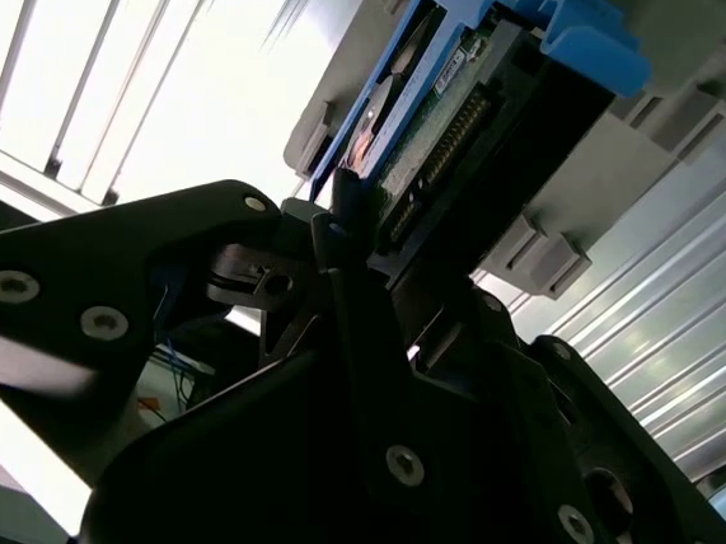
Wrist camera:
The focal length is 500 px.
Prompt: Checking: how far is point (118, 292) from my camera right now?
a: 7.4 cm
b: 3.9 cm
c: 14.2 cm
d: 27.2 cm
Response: a

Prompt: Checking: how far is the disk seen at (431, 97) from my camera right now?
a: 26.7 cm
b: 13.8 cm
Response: b

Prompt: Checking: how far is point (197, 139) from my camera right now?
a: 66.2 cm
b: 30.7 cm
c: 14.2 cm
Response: b

